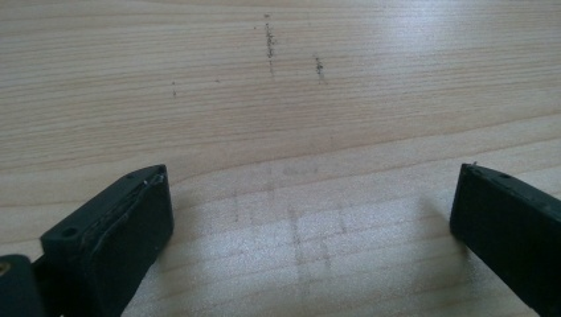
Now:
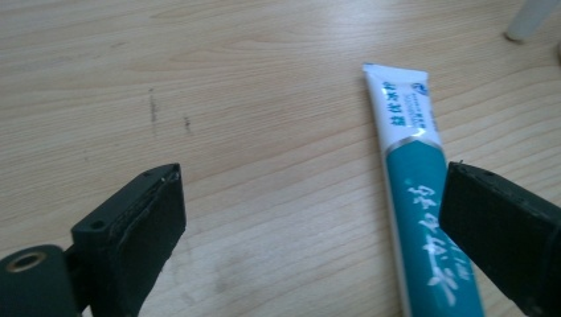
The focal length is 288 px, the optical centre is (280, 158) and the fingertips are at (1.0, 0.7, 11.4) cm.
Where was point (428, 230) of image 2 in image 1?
out of view
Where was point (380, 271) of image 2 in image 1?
out of view
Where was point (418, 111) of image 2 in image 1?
out of view
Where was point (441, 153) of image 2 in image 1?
out of view
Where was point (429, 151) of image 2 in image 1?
out of view
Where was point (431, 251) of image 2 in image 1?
out of view
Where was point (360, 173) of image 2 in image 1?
out of view
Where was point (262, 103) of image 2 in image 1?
[429, 55]
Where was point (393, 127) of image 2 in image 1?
out of view
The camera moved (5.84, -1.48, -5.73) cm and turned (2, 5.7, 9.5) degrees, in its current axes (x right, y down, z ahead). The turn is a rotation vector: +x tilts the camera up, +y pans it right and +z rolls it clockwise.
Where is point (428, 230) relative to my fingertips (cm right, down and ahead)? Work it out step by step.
Match in image 1: out of view, so can't triangulate
Estimated depth ~ 13.0 cm
Right of the camera = (x - centre x) * depth / focal length = (428 - 280) * 13.0 / 288 = 6.7 cm
Down from the camera = (y - centre y) * depth / focal length = (230 - 158) * 13.0 / 288 = 3.2 cm
Offset = (right, down, depth) - fingertips = (6.7, 3.2, 13.0) - (1.0, 0.7, 11.4) = (5.7, 2.5, 1.6) cm
Between the fingers? no
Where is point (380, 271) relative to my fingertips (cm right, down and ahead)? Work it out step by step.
Match in image 1: out of view, so can't triangulate
Estimated depth ~ 14.4 cm
Right of the camera = (x - centre x) * depth / focal length = (380 - 280) * 14.4 / 288 = 5.0 cm
Down from the camera = (y - centre y) * depth / focal length = (271 - 158) * 14.4 / 288 = 5.7 cm
Offset = (right, down, depth) - fingertips = (5.0, 5.7, 14.4) - (1.0, 0.7, 11.4) = (4.0, 5.0, 3.0) cm
Between the fingers? no
